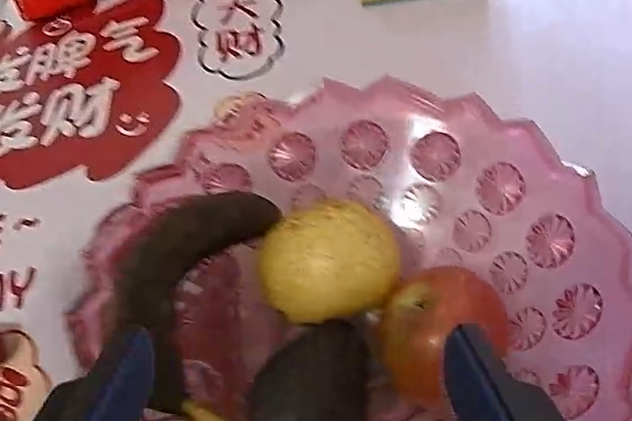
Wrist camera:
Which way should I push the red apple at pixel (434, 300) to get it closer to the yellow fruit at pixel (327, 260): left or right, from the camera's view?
Left
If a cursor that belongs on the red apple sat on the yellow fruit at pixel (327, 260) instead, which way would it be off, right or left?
Left
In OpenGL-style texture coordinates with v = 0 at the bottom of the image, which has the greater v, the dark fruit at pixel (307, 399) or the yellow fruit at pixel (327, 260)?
The yellow fruit
